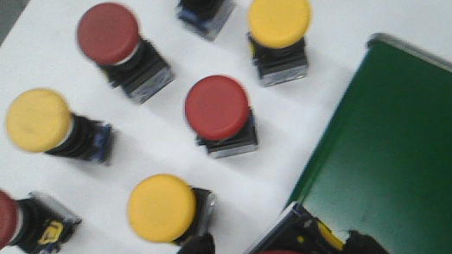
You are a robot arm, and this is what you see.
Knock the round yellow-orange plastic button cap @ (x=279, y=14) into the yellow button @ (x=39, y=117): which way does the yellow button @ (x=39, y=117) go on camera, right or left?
Left.
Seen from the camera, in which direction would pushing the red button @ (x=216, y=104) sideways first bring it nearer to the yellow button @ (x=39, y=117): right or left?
Left.
